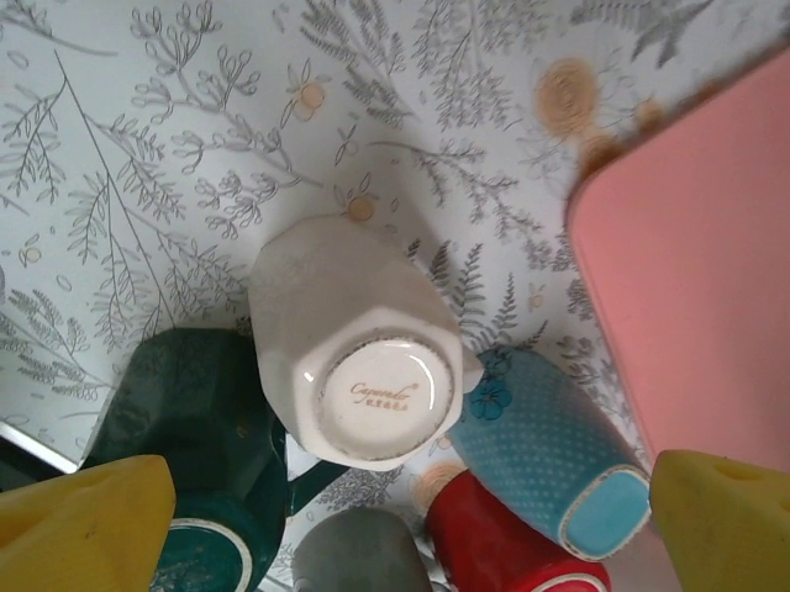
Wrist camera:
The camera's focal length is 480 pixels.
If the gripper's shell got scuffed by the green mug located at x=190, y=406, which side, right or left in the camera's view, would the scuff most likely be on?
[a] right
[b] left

[b]

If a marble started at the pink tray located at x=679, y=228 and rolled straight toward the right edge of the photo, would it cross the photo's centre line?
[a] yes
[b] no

[b]

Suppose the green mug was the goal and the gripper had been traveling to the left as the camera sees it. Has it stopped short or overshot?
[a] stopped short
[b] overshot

[a]

